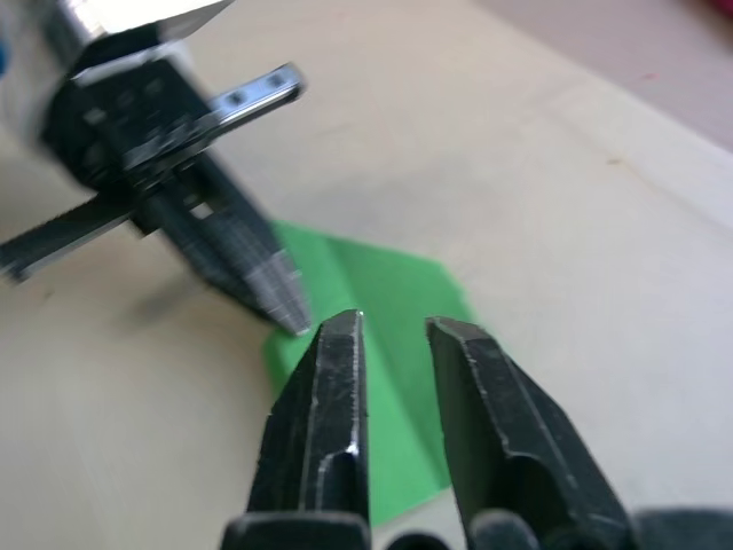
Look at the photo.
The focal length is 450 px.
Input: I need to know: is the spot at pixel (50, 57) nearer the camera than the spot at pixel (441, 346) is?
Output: no
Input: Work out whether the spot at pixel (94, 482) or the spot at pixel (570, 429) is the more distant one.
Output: the spot at pixel (94, 482)
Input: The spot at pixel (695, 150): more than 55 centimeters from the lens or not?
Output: no
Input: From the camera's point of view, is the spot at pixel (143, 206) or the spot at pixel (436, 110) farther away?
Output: the spot at pixel (436, 110)
